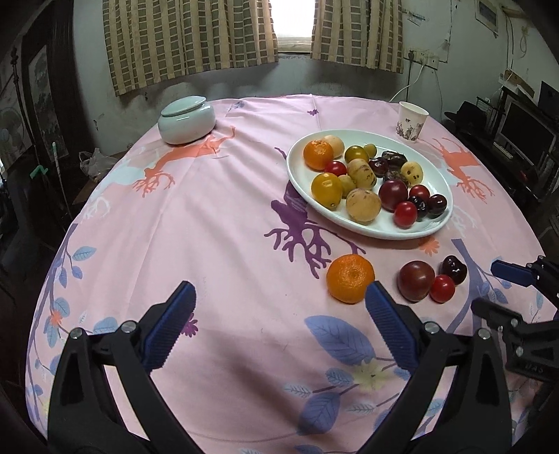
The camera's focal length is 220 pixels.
**Question:** Which is the far one, the spot at pixel (102,218) or the spot at pixel (253,318)?
**Answer:** the spot at pixel (102,218)

**Question:** Report the depth value at the spot at pixel (170,196). Measure in m.
**Answer:** 0.299 metres

**Question:** Could you estimate how far the spot at pixel (232,302) is from the camera? Measure in m.
**Answer:** 0.191 metres

**Question:** I need to know if the spot at pixel (385,349) is closer than 0.07 metres to the camera.
**Answer:** no

**Question:** how far is it the spot at pixel (253,318) to the spot at pixel (170,196)
Measure in m.
**Answer:** 0.225 metres

**Question:** What is the distance between the camera and the spot at pixel (372,231)? Measure in m.
**Answer:** 0.199 metres

**Question:** Depth estimate for the spot at pixel (302,278), please. Measure in m.
**Answer:** 0.209 metres

